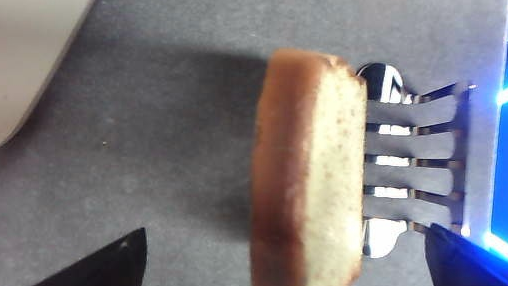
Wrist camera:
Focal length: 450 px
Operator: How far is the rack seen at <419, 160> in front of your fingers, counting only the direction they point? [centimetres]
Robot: Approximately 15 cm.
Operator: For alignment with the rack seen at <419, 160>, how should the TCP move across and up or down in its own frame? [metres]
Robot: The gripper should go 0.08 m to the right and 0.03 m down.
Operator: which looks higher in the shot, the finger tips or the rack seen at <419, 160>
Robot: In the shot, the rack seen at <419, 160> appears higher than the finger tips.
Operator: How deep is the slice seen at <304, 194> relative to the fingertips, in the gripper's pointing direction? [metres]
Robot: 0.03 m from the fingertips.
